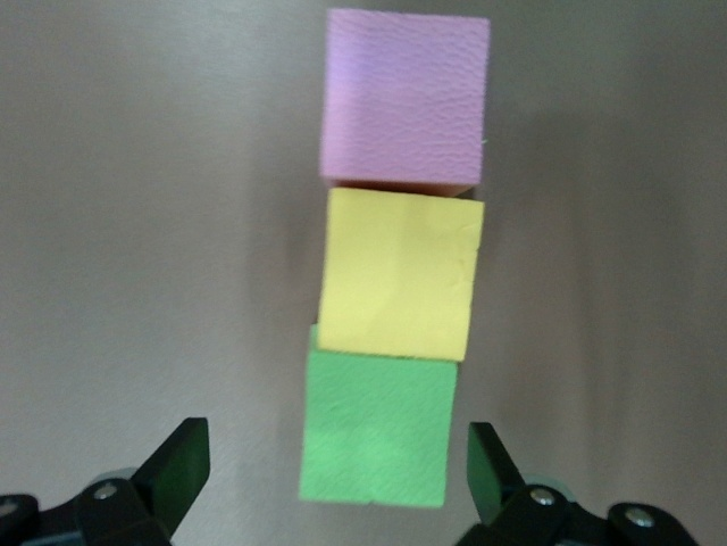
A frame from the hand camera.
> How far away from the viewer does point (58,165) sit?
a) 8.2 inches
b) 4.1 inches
a) 8.2 inches
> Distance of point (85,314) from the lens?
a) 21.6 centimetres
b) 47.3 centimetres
a) 21.6 centimetres
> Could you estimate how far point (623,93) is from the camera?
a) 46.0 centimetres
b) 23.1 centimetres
b) 23.1 centimetres
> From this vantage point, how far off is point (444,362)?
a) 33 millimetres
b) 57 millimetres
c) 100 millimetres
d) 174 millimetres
d) 174 millimetres
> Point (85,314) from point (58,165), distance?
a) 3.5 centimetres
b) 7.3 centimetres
b) 7.3 centimetres
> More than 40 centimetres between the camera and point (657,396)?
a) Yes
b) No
b) No
